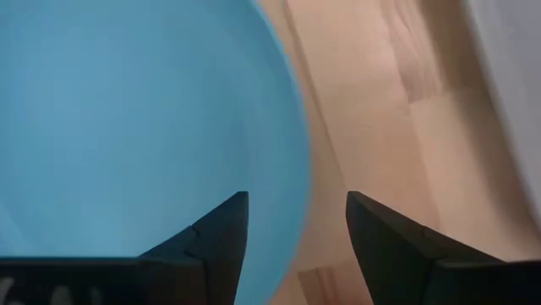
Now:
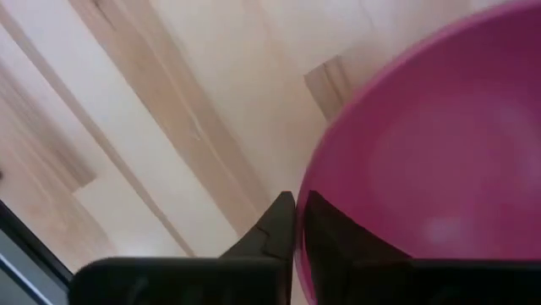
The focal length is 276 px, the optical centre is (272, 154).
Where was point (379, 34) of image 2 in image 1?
hidden
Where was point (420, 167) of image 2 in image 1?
out of view
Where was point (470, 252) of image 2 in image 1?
out of view
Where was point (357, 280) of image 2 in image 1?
on the gripper
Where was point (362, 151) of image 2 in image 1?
out of view
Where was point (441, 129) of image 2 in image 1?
out of view
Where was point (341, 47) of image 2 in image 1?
[337, 256]
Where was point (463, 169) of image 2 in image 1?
out of view
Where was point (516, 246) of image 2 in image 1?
out of view
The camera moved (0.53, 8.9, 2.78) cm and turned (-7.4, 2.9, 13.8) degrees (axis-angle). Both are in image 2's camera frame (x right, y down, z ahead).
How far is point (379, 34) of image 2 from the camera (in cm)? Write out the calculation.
Same point in image 1: hidden, so can't triangulate
Depth by eye: about 14.6 cm
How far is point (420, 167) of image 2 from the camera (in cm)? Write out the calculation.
Same point in image 1: out of view, so can't triangulate
Depth by eye: about 11.8 cm
